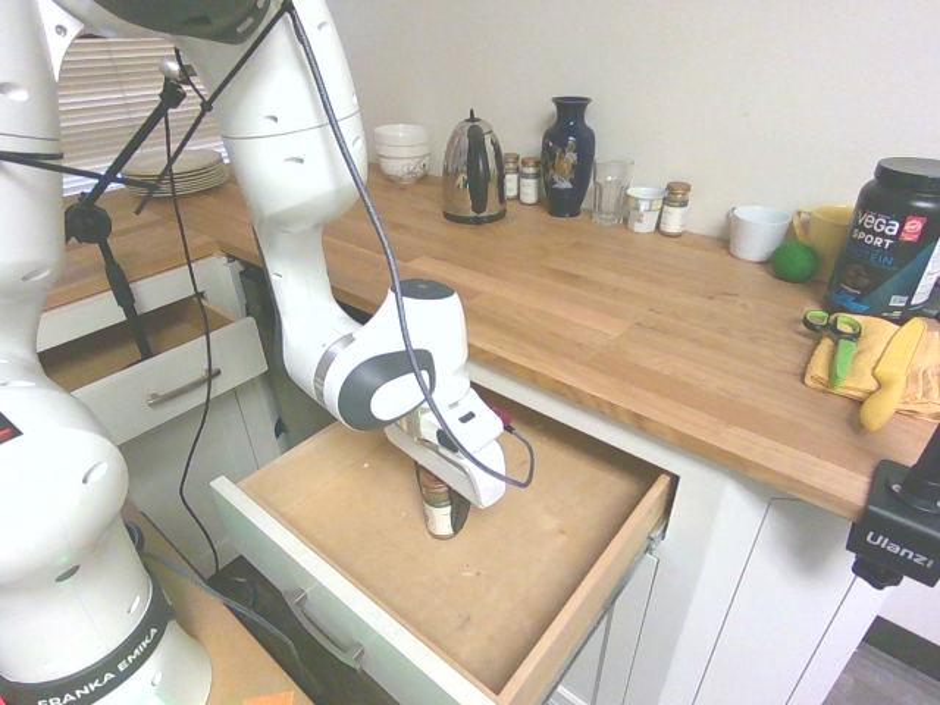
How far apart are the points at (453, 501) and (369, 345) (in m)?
0.270
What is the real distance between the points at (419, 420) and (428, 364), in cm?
10.1
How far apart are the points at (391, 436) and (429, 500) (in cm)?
10.1
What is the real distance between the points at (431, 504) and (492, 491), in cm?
15.6
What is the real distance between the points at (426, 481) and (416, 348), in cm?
25.7
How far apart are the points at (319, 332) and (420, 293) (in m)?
0.115
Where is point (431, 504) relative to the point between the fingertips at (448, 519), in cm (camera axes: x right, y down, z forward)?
-2.4, -2.1, -0.3
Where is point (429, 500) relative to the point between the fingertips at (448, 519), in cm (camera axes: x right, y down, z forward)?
-2.6, -2.7, -0.5
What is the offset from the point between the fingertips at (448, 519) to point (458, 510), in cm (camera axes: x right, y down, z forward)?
1.5, -2.6, -5.1
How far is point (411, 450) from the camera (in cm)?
74.5
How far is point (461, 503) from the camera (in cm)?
73.0
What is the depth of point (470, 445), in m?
0.623
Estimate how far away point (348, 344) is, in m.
0.571
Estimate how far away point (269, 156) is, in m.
0.422
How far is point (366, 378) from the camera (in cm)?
54.2
